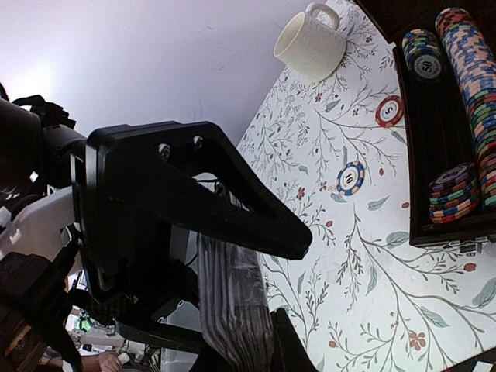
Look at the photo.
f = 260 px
Where's the cream cup at pixel [310, 42] relative to the claw, left or right? Tell me briefly.
Answer: Going by the photo, right.
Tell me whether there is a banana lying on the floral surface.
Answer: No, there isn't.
Please estimate how far the cream cup at pixel [310, 42] lies ahead of the gripper tips along its pointing axis. Tell me briefly.
Answer: Still 13.5 inches.
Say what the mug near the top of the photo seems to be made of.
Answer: It seems to be made of glazed ceramic.
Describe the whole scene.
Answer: A black gripper reaches over a table covered in a white floral pattern. A pale mug and two loose poker chips sit on the table, and a dark case holding stacks of colourful chips is on the right. A pale wall and some blurry equipment are visible on the left.
how far to the black chip tray at pixel [465, 101] from the fingertips
Tell me briefly.
Answer: I estimate 7.6 inches.
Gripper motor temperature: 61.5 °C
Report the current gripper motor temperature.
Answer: 61.5 °C
